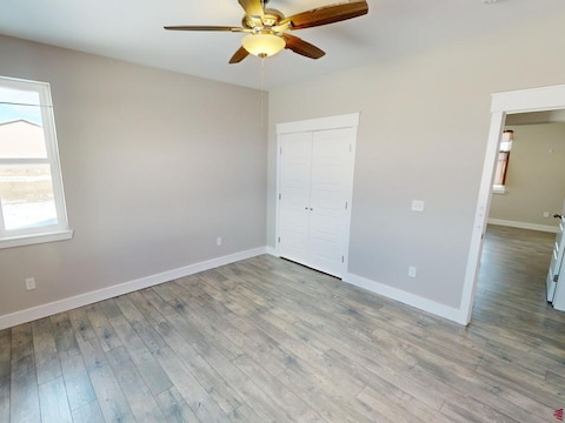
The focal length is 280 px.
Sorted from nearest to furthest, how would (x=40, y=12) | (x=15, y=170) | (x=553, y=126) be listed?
(x=40, y=12) → (x=15, y=170) → (x=553, y=126)

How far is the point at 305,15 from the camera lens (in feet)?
5.36

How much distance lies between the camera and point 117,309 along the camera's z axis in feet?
8.90

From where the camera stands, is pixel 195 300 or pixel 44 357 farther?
pixel 195 300

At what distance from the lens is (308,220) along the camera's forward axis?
4.10 meters

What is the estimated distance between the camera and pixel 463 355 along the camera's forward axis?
2450 millimetres

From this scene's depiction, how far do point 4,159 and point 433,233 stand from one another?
417 centimetres

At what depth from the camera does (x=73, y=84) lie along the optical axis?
8.01 feet

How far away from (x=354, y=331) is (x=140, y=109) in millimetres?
3225

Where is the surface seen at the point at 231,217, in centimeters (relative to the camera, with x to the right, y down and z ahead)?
(-81, 10, 413)

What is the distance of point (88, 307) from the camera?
2716 mm

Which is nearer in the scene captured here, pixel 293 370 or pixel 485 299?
pixel 293 370

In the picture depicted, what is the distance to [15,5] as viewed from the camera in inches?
65.6

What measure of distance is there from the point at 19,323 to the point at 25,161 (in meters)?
1.57

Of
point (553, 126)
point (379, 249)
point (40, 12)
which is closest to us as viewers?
point (40, 12)

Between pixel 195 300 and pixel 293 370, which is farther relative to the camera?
pixel 195 300

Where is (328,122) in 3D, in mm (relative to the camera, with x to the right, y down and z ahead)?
(556, -1132, 3625)

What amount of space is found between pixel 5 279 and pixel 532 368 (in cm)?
448

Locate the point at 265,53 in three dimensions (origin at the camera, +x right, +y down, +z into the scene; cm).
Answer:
(-12, -102, 178)

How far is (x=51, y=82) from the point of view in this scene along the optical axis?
7.60 feet

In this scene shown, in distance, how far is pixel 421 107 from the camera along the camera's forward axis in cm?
296

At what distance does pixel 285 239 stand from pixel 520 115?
3.38 m

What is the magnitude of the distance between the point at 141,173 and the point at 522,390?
3.79m
